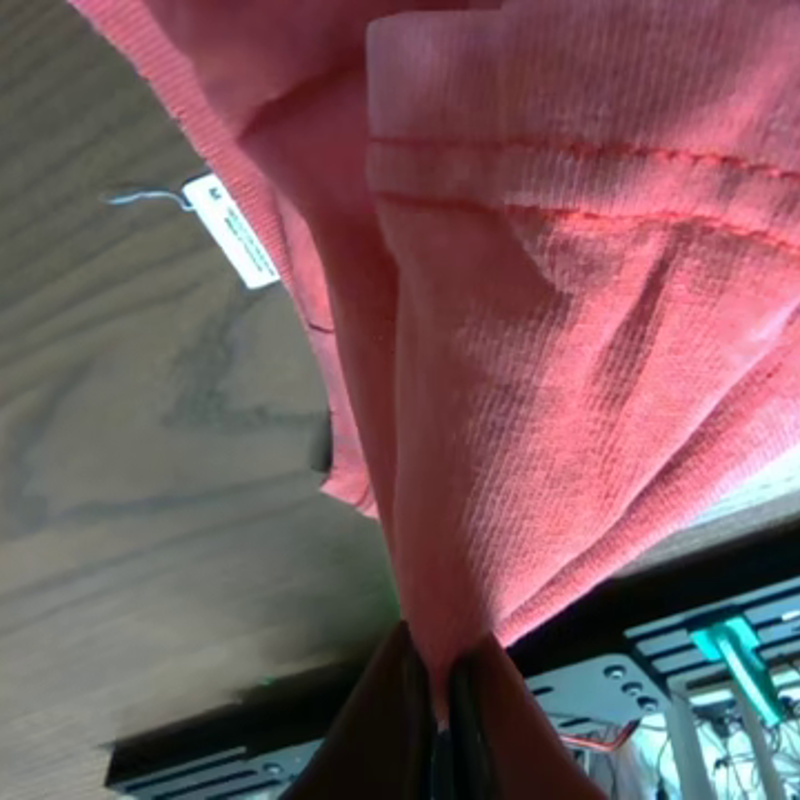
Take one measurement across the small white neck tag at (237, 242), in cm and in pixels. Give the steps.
Actual size ≈ 3.1 cm
Edge pixels: (196, 180), (266, 285)
Apparent size = √((266 - 196)² + (285 - 180)²) = 126 px
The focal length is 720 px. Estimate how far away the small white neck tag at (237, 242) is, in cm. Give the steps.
Distance = focal length × actual size / apparent size = 720 × 3.1 / 126 = 17.7 cm
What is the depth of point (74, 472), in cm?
23.9
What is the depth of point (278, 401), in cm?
22.0
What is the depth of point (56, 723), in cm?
38.3
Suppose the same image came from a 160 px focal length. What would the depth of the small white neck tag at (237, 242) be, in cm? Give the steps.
Distance = focal length × actual size / apparent size = 160 × 3.1 / 126 = 3.9 cm
